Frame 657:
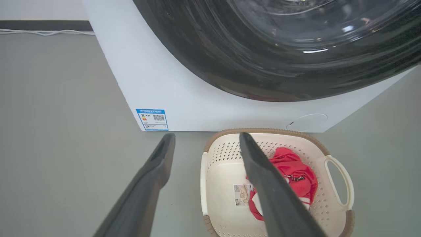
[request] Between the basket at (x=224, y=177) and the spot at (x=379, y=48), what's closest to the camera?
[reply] spot at (x=379, y=48)
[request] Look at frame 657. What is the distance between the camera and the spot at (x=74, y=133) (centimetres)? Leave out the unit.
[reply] 47.2
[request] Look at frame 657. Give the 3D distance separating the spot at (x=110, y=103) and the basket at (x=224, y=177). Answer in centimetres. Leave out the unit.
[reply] 44.8
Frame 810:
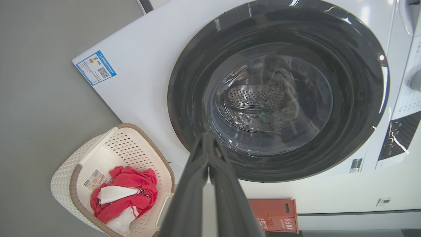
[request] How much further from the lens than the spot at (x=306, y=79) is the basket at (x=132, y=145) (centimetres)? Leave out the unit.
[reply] 13.0
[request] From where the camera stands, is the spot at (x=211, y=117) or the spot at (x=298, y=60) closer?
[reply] spot at (x=298, y=60)
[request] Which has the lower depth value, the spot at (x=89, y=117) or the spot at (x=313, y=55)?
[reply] spot at (x=313, y=55)
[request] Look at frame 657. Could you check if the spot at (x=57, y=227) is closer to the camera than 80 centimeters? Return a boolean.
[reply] true
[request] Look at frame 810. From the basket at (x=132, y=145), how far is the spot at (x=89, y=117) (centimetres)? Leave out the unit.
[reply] 14.5
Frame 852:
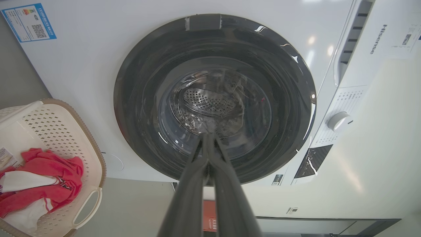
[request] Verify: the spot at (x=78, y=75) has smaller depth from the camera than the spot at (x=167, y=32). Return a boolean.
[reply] false
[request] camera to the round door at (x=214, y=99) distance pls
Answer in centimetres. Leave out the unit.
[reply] 42.0
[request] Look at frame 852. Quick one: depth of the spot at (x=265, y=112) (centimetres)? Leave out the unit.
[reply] 39.9
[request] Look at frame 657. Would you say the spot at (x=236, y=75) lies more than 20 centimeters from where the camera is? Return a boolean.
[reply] true
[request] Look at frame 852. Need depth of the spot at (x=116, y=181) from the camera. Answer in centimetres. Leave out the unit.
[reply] 72.5
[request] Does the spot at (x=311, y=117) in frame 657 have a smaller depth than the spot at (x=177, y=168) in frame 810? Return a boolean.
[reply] true
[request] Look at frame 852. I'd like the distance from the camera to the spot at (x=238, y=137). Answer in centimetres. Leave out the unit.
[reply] 47.4
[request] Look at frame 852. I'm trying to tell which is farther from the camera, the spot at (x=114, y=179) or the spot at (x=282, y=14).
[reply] spot at (x=114, y=179)
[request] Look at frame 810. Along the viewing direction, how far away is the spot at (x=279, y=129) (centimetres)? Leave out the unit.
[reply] 45.9
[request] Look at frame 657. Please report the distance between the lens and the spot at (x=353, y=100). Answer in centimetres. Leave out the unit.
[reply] 37.5
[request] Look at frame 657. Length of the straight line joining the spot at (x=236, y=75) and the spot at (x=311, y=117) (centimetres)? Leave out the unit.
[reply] 30.3
